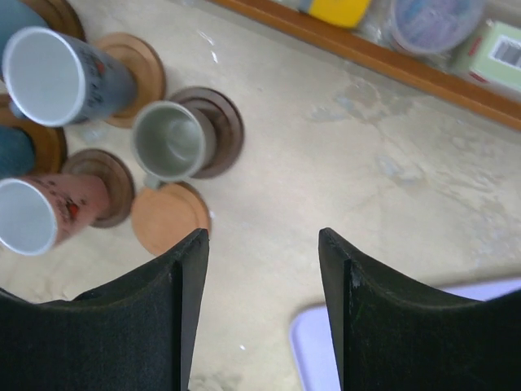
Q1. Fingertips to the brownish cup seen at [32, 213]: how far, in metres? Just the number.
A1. 0.270

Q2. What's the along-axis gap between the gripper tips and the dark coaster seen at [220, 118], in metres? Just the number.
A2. 0.174

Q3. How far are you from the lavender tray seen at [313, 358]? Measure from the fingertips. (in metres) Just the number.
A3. 0.274

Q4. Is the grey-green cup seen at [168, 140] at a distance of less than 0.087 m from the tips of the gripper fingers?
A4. nope

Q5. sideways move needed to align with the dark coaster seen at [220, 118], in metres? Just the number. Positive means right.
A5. -0.043

